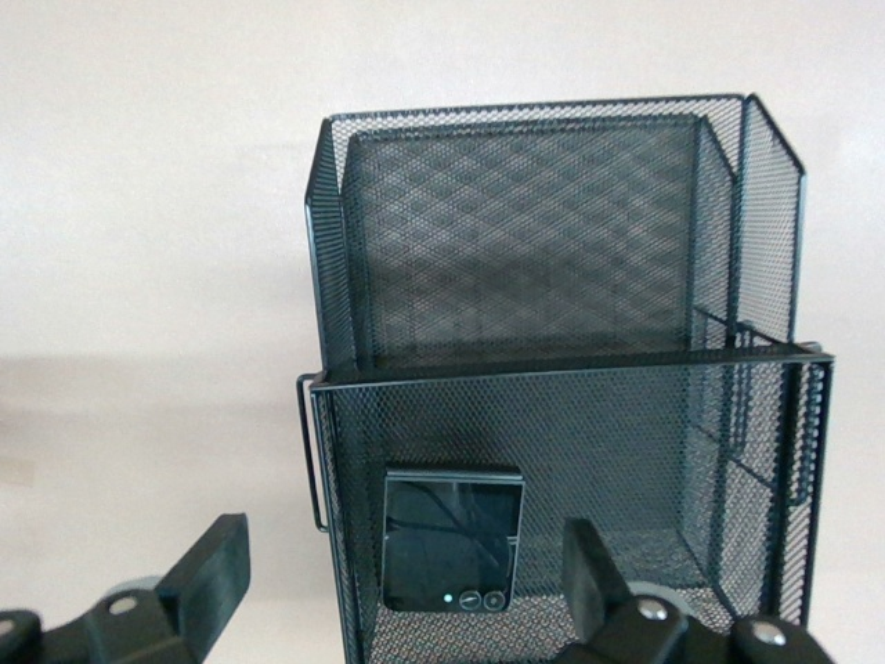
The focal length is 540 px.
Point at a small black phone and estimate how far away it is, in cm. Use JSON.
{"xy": [452, 536], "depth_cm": 28.0}
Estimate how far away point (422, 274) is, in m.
0.391
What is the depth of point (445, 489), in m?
0.275
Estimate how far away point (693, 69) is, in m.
0.364
